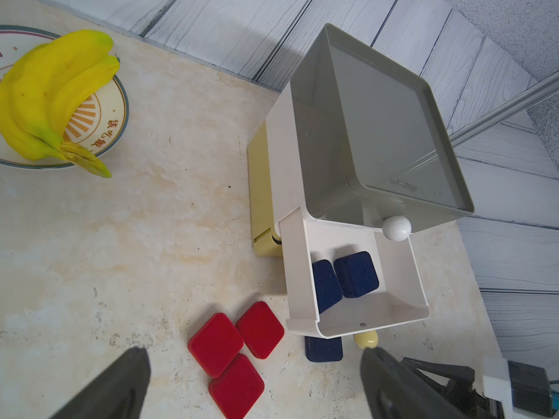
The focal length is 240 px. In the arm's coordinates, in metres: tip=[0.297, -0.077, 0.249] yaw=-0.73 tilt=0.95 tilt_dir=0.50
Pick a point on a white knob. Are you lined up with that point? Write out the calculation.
White knob: pixel (395, 224)
Spot straight below the gripper: (165, 336)
Offset right in the picture: about 0.205 m
Offset up in the picture: about 0.108 m
Picture right, in the arm's axes = (cos(yaw), sin(yaw)) = (cos(-0.73), sin(-0.73)) = (0.745, -0.667)
Picture up, in the arm's axes = (-sin(yaw), cos(yaw)) = (0.667, 0.745)
Move = offset right * picture right + offset up * picture up = 0.205 * (0.745, -0.667) + 0.108 * (0.667, 0.745) = (0.225, -0.056) m
New position = tip + move = (0.297, -0.077) + (0.225, -0.056) = (0.522, -0.133) m
Length of the move = sqrt(0.225^2 + (-0.056)^2) = 0.232 m
Lined up (within 0.02 m)? 0.232 >= 0.02, so no
